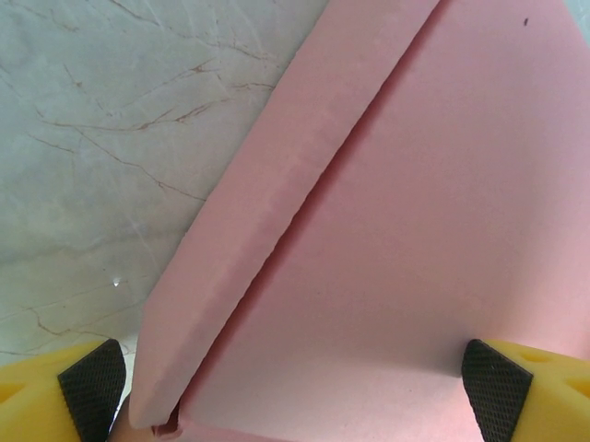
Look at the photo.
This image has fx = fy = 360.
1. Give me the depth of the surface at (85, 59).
7.6 cm
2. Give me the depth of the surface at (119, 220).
9.0 cm
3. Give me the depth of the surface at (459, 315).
9.1 cm
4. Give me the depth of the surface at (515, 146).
8.7 cm
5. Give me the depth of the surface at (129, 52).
7.8 cm
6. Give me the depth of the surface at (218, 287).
6.4 cm
